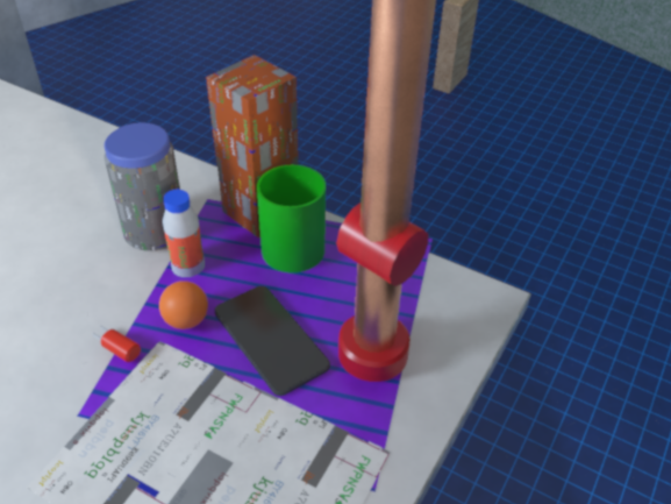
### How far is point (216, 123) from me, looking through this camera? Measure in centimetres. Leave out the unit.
88.5

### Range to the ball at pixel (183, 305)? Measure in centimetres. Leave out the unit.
80.4

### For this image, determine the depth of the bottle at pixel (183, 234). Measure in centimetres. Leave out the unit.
85.4

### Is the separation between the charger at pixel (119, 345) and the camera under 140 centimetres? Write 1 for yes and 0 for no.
1

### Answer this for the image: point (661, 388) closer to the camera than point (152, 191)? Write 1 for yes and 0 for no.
0

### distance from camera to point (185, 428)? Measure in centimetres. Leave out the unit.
74.5

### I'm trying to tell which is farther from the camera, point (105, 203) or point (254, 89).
point (105, 203)

